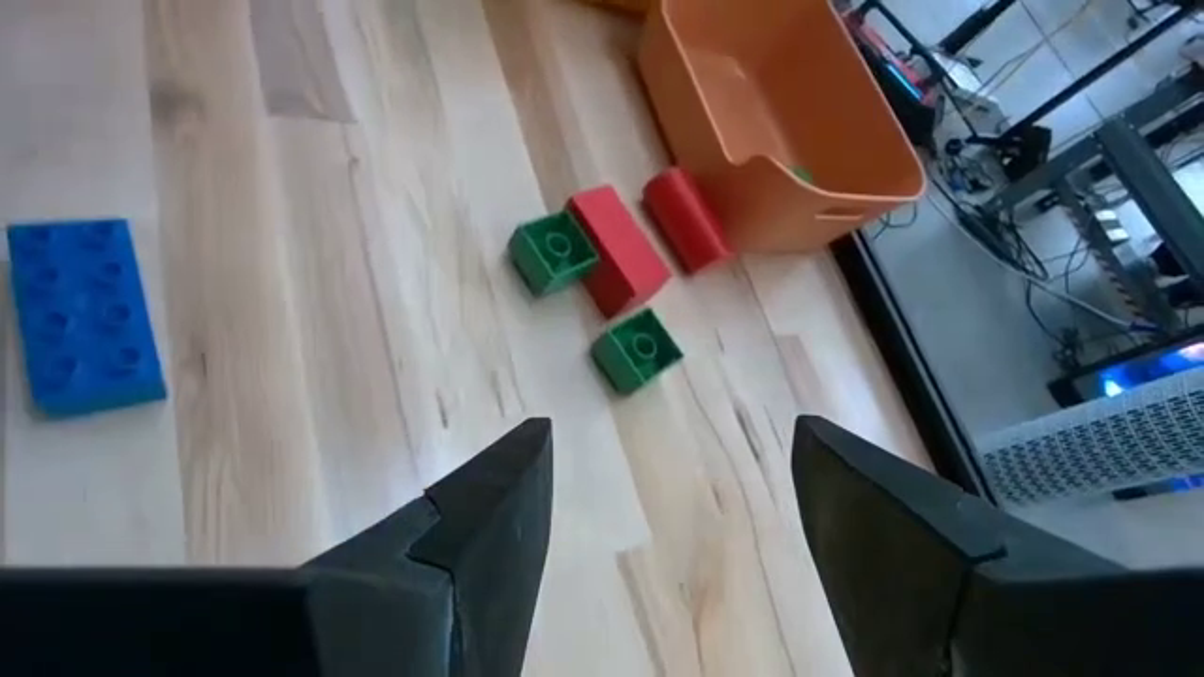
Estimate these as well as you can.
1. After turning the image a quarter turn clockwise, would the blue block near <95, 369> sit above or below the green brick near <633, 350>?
Above.
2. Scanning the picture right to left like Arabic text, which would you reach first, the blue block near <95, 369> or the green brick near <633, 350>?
The green brick.
